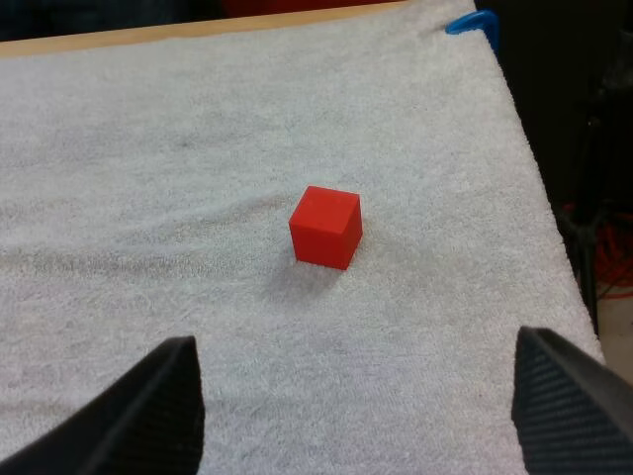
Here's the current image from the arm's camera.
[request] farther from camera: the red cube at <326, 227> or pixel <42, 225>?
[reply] pixel <42, 225>
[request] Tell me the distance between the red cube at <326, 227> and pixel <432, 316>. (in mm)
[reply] 91 mm
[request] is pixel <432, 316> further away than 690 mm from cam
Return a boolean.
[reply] false
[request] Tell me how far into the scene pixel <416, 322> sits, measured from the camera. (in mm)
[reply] 390 mm
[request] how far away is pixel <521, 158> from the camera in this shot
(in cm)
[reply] 48.5 cm
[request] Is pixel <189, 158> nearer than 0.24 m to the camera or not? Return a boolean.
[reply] false
